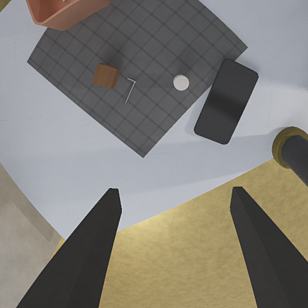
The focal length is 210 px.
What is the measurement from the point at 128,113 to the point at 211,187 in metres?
0.231

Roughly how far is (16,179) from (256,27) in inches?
24.99

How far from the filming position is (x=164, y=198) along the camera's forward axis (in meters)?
0.461

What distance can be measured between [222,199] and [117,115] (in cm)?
115.7

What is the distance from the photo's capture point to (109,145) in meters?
0.420

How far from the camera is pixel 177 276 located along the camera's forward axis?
1.723m

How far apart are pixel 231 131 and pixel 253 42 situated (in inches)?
6.93

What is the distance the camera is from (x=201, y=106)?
37.7 centimetres

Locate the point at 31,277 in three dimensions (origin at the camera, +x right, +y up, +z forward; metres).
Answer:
(-0.374, -0.359, 0.491)

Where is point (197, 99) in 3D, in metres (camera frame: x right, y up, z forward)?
(0.077, 0.098, 0.373)

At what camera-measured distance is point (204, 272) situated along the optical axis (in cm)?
168.6

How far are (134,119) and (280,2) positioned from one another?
365mm

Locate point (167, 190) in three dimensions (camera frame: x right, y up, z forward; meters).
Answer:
(0.028, -0.079, 0.453)

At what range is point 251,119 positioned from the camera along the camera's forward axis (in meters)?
0.378

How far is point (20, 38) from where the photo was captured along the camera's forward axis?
0.341 metres

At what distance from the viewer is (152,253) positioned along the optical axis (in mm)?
1603

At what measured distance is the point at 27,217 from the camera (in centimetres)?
60.4
